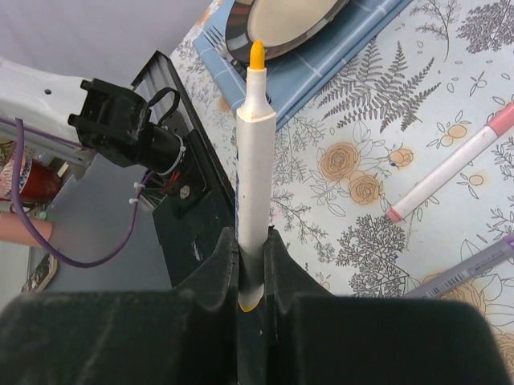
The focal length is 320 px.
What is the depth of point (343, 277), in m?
0.26
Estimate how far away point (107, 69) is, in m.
0.64
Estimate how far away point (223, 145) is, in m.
0.42
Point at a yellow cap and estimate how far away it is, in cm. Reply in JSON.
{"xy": [258, 47], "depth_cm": 8.7}
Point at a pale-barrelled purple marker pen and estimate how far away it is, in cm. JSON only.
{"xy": [499, 252], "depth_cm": 19.4}
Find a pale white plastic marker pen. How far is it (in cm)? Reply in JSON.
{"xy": [255, 127], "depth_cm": 9.3}
